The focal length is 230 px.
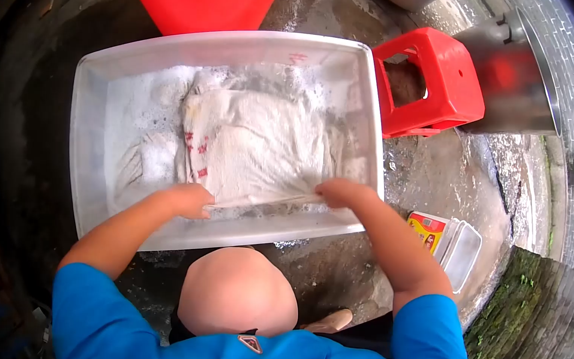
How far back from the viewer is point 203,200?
0.447 m

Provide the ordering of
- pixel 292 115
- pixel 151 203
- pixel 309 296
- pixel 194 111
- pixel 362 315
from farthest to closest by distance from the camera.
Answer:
pixel 362 315
pixel 309 296
pixel 292 115
pixel 194 111
pixel 151 203

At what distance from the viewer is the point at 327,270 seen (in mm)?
675

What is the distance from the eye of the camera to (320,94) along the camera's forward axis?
57.5cm

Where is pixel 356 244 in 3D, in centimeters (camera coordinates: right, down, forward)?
(22.2, 20.2, 69.0)

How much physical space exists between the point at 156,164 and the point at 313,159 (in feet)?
1.270

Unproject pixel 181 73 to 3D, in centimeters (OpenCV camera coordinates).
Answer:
(-25.6, -27.1, 49.2)

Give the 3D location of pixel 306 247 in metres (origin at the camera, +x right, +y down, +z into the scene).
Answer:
(0.058, 0.195, 0.652)

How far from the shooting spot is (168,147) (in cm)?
50.5

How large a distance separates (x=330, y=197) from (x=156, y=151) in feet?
1.376

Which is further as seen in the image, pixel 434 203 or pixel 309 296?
pixel 434 203

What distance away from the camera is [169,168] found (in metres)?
0.510

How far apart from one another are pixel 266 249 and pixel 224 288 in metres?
0.387

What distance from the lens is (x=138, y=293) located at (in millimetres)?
537

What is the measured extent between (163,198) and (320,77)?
48.7 centimetres

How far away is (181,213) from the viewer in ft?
1.269

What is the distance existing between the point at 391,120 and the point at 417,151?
0.711ft

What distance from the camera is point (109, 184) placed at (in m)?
0.464

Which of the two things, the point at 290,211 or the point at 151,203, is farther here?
the point at 290,211

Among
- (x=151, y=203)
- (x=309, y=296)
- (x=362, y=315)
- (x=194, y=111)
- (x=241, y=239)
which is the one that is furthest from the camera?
(x=362, y=315)

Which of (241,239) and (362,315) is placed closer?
(241,239)

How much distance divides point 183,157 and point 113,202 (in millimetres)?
228

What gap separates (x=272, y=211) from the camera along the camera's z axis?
0.565 m
